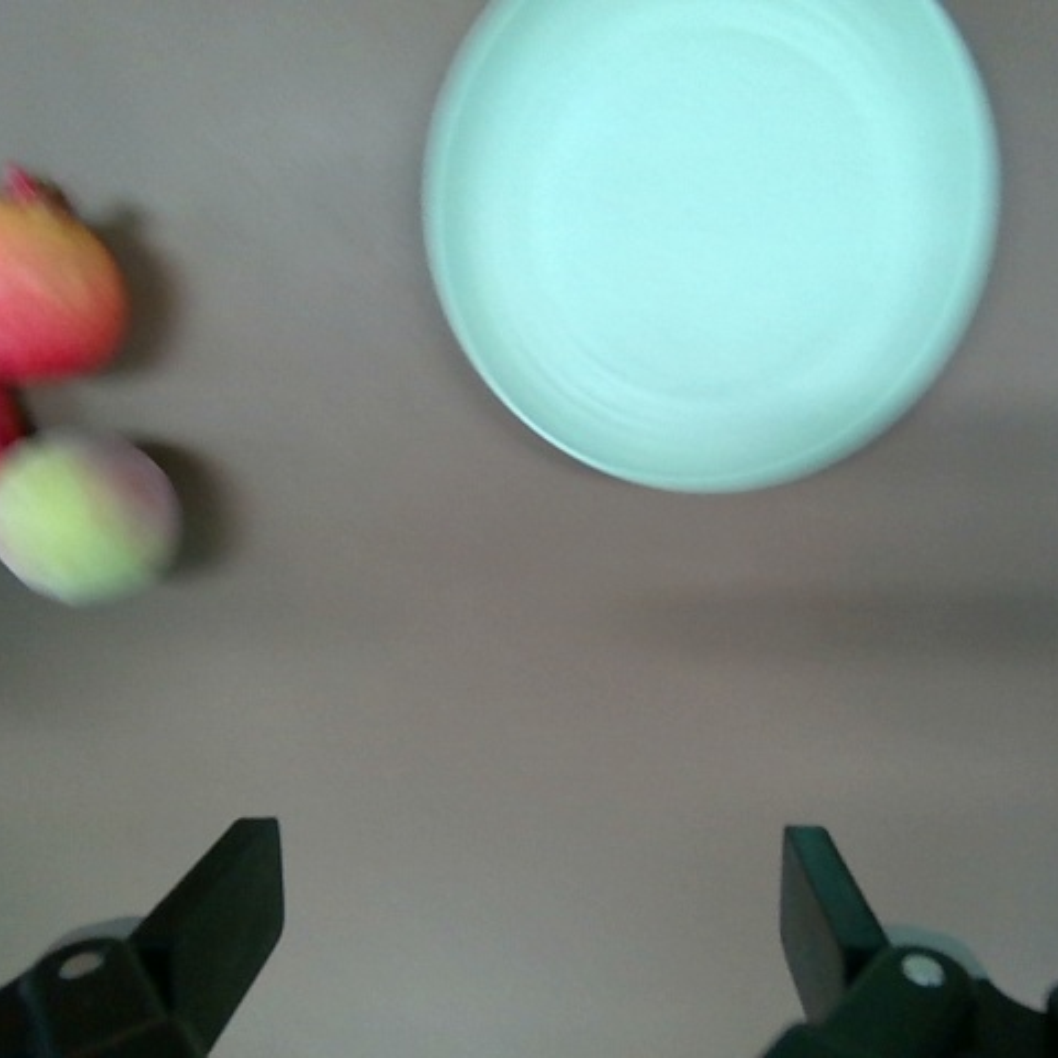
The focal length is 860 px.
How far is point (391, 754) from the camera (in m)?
0.46
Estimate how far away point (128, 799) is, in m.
0.50
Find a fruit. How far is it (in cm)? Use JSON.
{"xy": [14, 285], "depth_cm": 36.4}
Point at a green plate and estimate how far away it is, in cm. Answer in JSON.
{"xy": [710, 214], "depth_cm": 36.5}
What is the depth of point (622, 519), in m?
0.41
